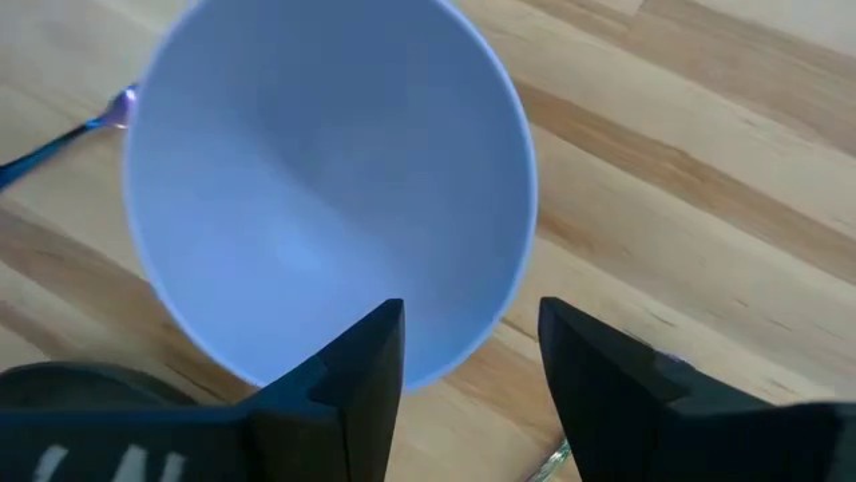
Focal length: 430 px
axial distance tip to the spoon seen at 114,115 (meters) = 0.149
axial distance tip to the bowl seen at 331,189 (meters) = 0.111
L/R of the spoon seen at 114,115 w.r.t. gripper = left
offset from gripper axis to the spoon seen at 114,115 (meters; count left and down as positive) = (+0.188, -0.038)
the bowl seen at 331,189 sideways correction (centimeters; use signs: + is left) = +6.2
